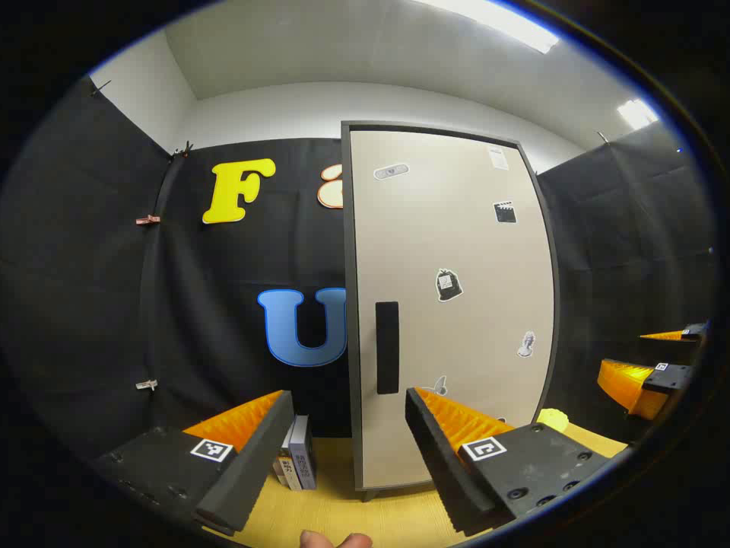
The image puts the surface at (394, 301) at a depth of 336 mm.
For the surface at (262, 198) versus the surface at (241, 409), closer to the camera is the surface at (241, 409).
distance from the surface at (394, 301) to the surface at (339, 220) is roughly 594 mm
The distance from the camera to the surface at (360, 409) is 318 mm.
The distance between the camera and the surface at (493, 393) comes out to 336 mm.
